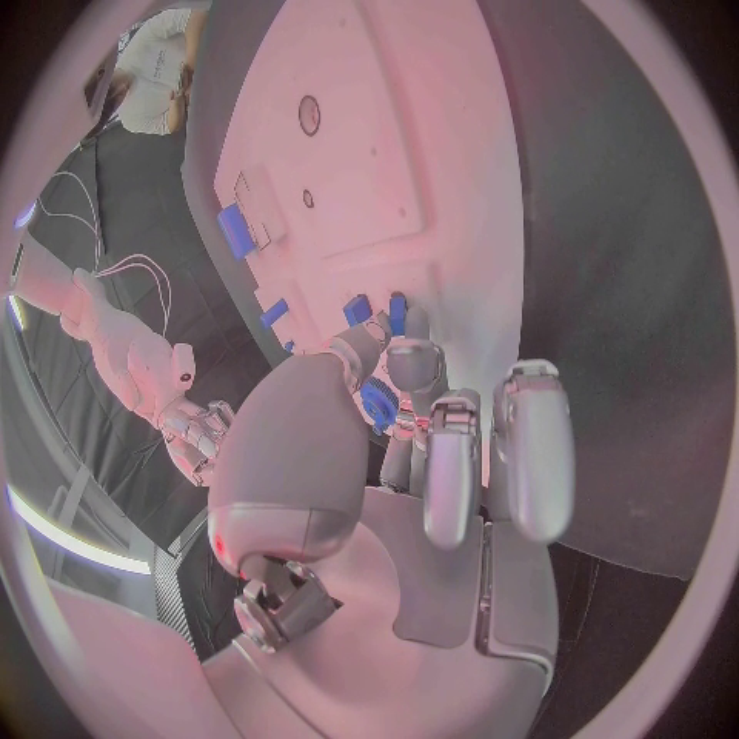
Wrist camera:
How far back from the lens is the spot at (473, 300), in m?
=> 0.110 m.
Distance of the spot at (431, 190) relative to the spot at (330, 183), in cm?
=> 7.0 cm.
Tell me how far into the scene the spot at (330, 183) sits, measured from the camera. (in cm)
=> 11.6 cm.
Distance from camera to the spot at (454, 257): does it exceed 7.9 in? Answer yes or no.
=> No.
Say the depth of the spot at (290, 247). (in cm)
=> 19.9 cm.
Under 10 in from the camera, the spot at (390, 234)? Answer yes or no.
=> Yes.
